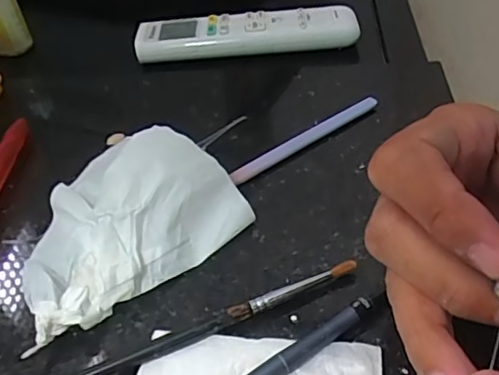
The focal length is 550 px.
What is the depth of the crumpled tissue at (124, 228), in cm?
26.0
